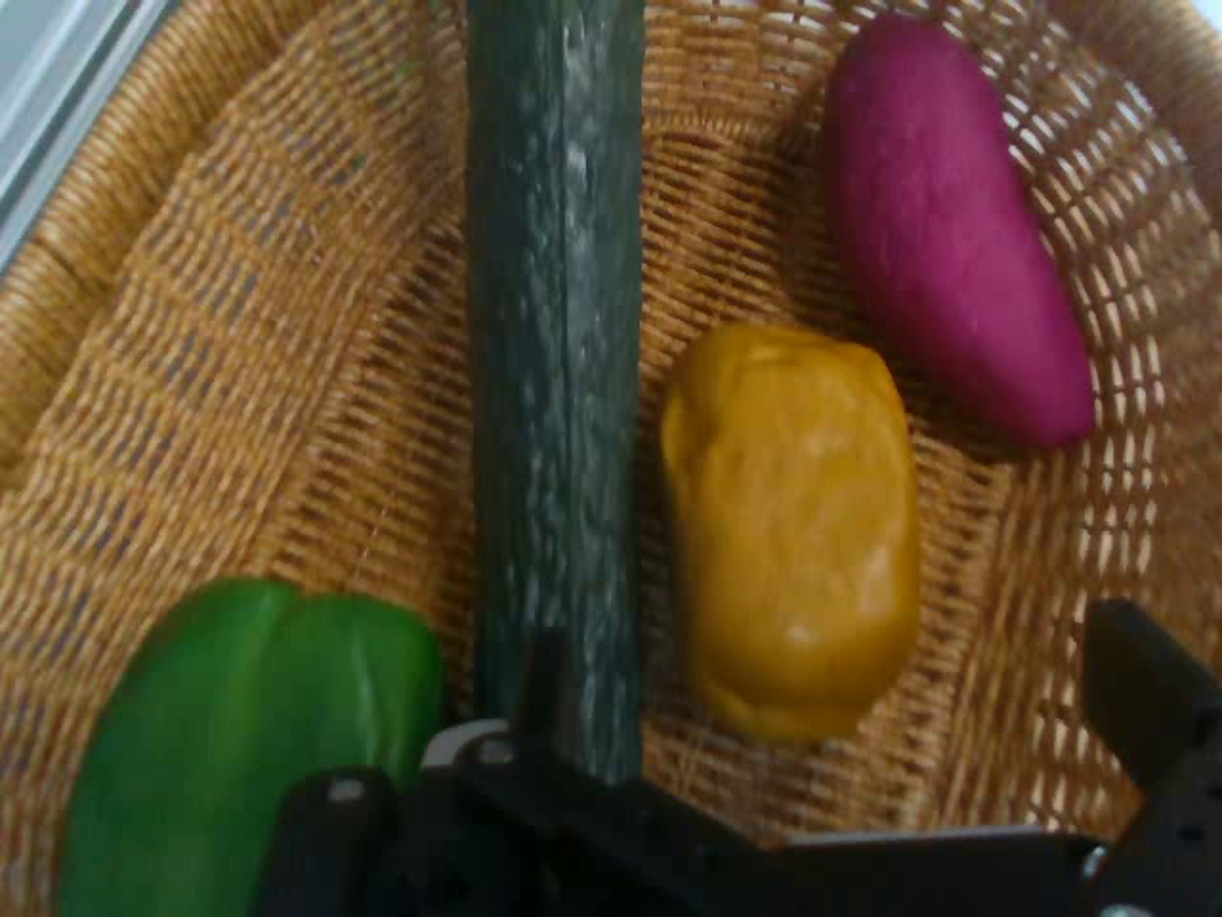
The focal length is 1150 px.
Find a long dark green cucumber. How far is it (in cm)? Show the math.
Pixel: (552, 342)
Opposite edges: (476, 390), (638, 390)
Size in the image = 638 − 476 = 162 px
True size ≈ 3.4 cm
Depth = focal length × true size / size in the image = 1150 × 3.4 / 162 = 24.1 cm
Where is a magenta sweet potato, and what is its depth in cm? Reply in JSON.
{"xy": [953, 228], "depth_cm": 26.4}
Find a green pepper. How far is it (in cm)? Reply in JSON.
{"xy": [228, 728], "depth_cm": 21.3}
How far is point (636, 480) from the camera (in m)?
0.256
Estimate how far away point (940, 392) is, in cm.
28.8
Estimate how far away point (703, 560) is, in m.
0.239
